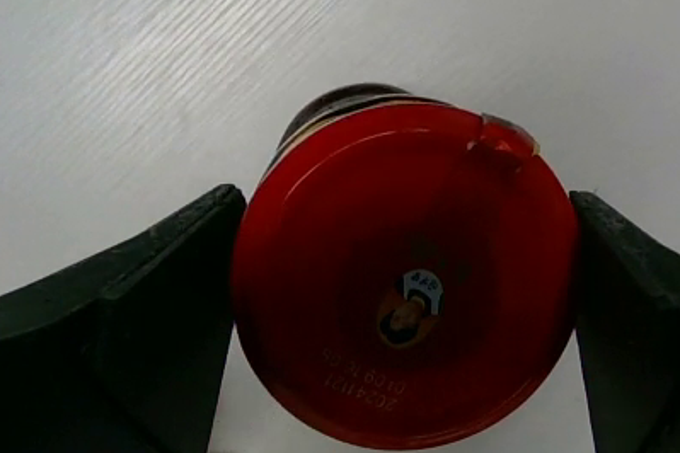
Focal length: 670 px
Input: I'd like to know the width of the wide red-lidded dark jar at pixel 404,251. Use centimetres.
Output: Approximately 6.3 centimetres
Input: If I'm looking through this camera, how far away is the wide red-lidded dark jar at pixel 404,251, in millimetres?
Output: Approximately 118 millimetres
